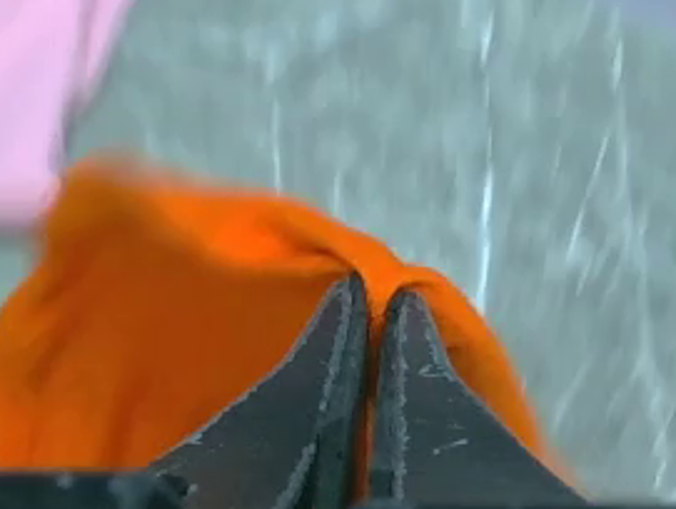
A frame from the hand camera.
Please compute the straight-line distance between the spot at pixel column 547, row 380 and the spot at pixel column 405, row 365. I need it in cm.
about 44.2 cm
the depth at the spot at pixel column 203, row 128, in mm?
about 514 mm
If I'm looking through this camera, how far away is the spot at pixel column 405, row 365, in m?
about 0.109 m
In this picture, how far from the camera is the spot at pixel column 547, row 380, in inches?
about 21.0 in
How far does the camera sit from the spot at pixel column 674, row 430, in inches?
about 21.7 in
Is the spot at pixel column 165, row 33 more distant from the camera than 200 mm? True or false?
true
